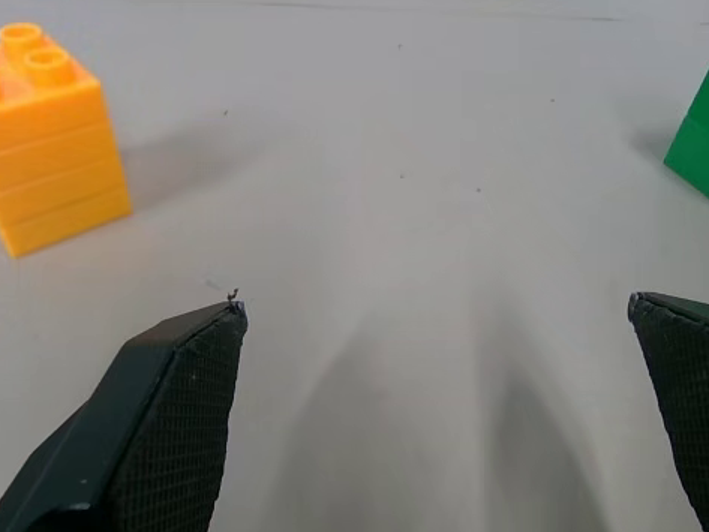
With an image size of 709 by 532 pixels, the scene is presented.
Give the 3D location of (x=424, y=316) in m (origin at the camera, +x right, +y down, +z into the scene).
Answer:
(0.017, 0.013, 0.144)

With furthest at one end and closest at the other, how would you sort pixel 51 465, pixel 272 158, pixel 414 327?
pixel 272 158, pixel 414 327, pixel 51 465

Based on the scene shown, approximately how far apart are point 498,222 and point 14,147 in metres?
0.127

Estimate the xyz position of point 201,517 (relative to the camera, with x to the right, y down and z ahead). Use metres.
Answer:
(-0.020, 0.033, 0.077)

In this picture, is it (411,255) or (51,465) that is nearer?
(51,465)

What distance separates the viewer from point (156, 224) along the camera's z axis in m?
0.168

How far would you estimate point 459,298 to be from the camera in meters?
0.150

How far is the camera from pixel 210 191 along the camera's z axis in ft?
0.588

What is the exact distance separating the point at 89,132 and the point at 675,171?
0.598ft

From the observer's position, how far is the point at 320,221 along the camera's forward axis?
0.171 m

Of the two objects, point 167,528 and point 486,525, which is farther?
point 486,525

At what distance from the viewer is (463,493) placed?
0.110 metres

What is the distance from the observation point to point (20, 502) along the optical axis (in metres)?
0.057

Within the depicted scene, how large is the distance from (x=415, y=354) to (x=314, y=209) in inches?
2.36

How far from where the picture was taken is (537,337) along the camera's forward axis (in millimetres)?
141

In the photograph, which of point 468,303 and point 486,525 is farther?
point 468,303

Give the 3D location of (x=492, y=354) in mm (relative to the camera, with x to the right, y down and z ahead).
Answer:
(32, 21, 136)

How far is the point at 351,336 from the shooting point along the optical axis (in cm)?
13.9

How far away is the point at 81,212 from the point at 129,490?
0.117m

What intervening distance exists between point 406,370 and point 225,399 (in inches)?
2.03

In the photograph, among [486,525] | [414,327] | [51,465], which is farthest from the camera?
[414,327]

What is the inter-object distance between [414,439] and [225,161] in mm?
114

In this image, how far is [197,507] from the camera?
75 millimetres
